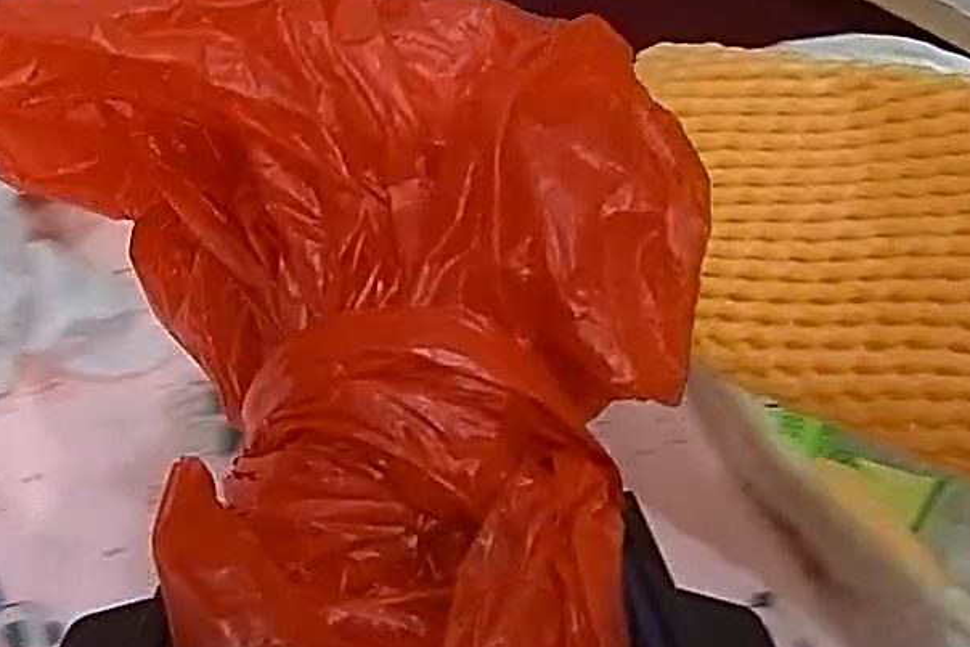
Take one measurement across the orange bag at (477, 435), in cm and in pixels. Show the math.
True size ≈ 6.4 cm
Edge pixels: (156, 561), (688, 354)
Size in pixels = √((688 − 156)² + (561 − 354)²) = 571 px
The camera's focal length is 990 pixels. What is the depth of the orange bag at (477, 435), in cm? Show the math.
Distance from the camera = focal length × true size ÷ size in pixels = 990 × 6.4 ÷ 571 = 11.1 cm
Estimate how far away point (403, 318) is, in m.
0.113
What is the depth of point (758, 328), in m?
0.169
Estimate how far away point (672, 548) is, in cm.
22.2
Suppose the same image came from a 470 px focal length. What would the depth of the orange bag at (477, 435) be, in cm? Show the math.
Distance from the camera = focal length × true size ÷ size in pixels = 470 × 6.4 ÷ 571 = 5.3 cm
